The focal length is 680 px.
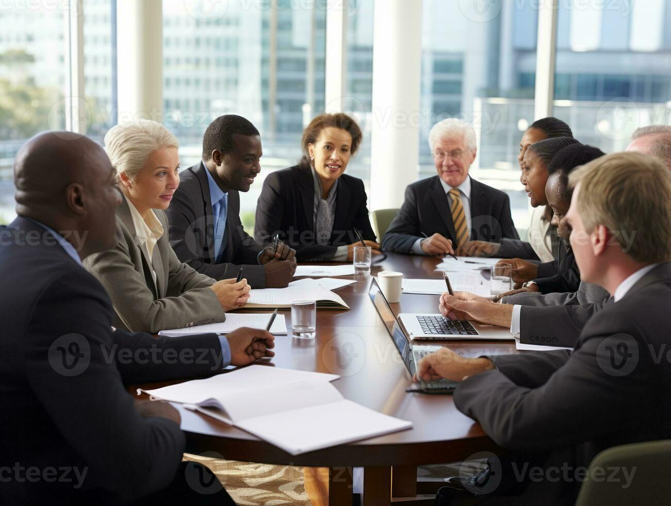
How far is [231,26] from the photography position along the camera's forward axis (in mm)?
6102

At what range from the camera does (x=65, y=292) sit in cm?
125

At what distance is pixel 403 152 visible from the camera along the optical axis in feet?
19.4

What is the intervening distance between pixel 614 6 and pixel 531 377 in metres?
5.38

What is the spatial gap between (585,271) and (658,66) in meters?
5.48

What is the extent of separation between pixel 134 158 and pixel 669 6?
17.8 ft

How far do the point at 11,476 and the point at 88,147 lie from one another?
2.23 ft

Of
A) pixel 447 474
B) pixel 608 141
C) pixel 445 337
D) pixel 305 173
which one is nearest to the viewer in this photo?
pixel 445 337

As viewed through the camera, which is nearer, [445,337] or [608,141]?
[445,337]

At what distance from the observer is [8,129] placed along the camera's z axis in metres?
4.44

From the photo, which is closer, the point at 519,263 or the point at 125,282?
the point at 125,282

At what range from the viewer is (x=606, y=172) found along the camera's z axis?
4.76 ft

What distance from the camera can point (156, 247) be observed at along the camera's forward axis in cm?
256

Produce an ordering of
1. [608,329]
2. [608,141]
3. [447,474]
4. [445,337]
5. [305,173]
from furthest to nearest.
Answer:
[608,141], [305,173], [447,474], [445,337], [608,329]

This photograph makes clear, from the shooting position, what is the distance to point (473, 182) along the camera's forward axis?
179 inches

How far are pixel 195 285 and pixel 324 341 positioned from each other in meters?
0.80

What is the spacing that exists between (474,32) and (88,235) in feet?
18.3

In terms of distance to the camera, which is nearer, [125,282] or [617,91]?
[125,282]

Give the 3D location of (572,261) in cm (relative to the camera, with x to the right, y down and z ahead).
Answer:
(107, 4, 307)

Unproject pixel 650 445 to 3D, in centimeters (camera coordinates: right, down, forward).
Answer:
(55, 34, 119)

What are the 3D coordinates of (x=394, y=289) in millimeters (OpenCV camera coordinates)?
(234, 145, 2715)

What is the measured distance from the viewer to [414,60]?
230 inches

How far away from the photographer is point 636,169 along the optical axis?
1.43 metres
